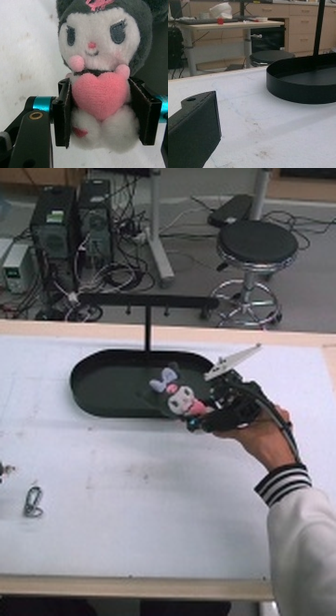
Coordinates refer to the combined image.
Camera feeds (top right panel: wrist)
The spot at pixel (311, 2) is at a depth of 2837 millimeters.
The segment joining the spot at pixel (267, 137) and the spot at pixel (255, 162) has a length of 39 millimeters.
The photo places the spot at pixel (211, 75) at a depth of 422 millimeters.
From the spot at pixel (273, 23) to the spot at pixel (313, 31) it is 1638 millimeters.
The camera sees the spot at pixel (255, 162) at a depth of 184 millimeters.
Seen from the camera, of the spot at pixel (313, 31) and the spot at pixel (226, 93) the further one is the spot at pixel (313, 31).
